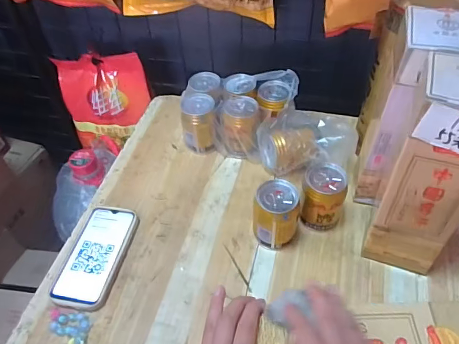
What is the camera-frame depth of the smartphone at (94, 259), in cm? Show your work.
Edge pixels: (121, 208), (71, 307)
Physical size across the line of sight ≈ 16.7 cm
Apparent size = √((121 - 71)² + (307 - 208)²) = 111 px
Focal length ≈ 400 px
Distance = focal length × physical size / apparent size = 400 × 16.7 / 111 = 60.2 cm
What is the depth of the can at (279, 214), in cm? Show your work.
Edge pixels: (276, 178), (276, 249)
Physical size across the line of sight ≈ 10.2 cm
Apparent size = 249 - 178 = 71 px
Distance = focal length × physical size / apparent size = 400 × 10.2 / 71 = 57.5 cm
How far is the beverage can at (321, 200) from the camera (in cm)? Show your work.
Edge pixels: (331, 163), (317, 230)
Physical size across the line of sight ≈ 10.2 cm
Apparent size = √((331 - 317)² + (230 - 163)²) = 68 px
Distance = focal length × physical size / apparent size = 400 × 10.2 / 68 = 60.0 cm
